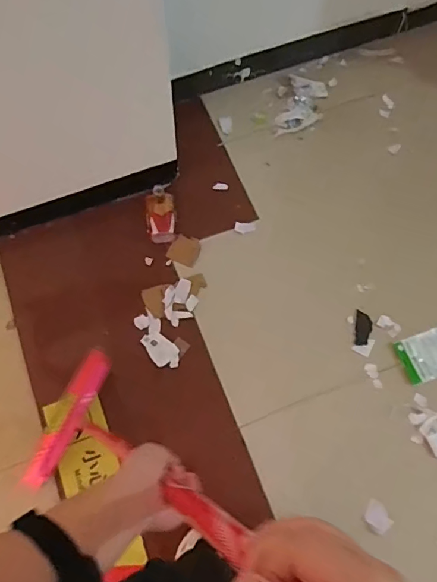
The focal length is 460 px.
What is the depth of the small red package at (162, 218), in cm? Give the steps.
Opposite edges: (159, 193), (163, 243)
True size ~ 13.6 cm
Size in the image = sqrt((163 - 159)**2 + (243 - 193)**2) = 50 px
Distance = focal length * true size / size in the image = 460 * 13.6 / 50 = 125.1 cm
